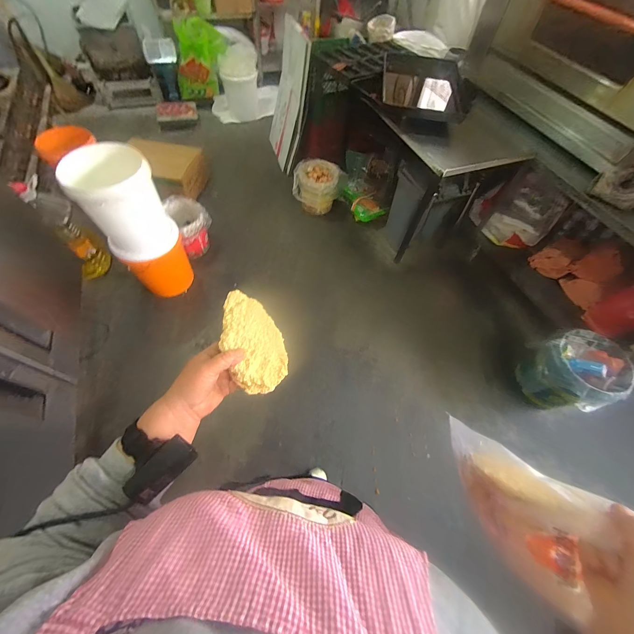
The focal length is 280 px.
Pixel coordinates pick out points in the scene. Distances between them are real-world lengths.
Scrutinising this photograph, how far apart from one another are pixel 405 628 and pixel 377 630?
0.021 meters

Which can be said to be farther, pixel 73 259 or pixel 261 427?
pixel 73 259

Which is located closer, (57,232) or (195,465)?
(195,465)

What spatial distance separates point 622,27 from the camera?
3.590 feet

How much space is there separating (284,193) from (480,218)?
144.7 centimetres

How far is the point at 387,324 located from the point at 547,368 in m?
0.778

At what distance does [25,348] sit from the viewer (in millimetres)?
1001

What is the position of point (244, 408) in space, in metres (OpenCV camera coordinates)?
(-0.340, 0.432, 1.310)

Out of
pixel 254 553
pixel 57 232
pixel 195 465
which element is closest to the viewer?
pixel 254 553

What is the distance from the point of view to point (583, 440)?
1.363 m

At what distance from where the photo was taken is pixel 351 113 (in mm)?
1986

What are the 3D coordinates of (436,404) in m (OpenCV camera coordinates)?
(0.644, 0.472, 1.502)

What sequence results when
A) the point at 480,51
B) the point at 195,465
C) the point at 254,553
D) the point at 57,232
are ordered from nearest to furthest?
the point at 254,553, the point at 195,465, the point at 57,232, the point at 480,51

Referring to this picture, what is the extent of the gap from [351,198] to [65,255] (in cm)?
179.7

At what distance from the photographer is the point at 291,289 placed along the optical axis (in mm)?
1706

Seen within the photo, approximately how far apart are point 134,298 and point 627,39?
98.12 inches

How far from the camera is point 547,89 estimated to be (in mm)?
1385

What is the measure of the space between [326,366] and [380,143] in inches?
70.43

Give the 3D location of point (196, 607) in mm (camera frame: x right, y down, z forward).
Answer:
(-75, 181, 174)

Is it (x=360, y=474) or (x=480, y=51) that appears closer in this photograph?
(x=360, y=474)

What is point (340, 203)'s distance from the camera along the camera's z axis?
2051mm

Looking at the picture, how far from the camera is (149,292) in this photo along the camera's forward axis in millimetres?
1570

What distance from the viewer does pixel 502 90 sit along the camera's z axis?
1.553 metres
